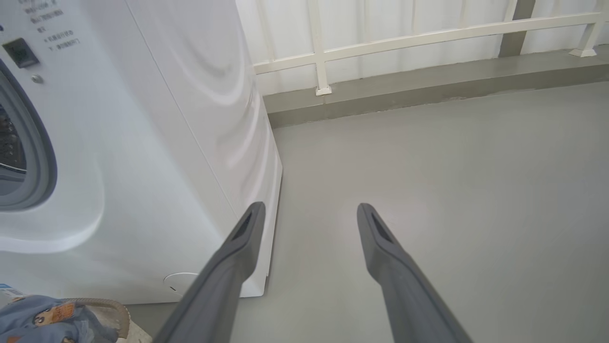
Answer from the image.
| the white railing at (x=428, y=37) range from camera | 82.9 centimetres |
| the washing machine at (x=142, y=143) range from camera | 21.3 centimetres |
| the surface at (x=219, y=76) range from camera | 34.3 centimetres |
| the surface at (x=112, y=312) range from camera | 33.3 centimetres |
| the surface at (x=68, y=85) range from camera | 18.1 centimetres |
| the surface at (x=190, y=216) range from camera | 27.4 centimetres |
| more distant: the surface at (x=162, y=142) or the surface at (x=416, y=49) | the surface at (x=416, y=49) |
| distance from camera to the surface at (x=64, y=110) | 21.1 centimetres |
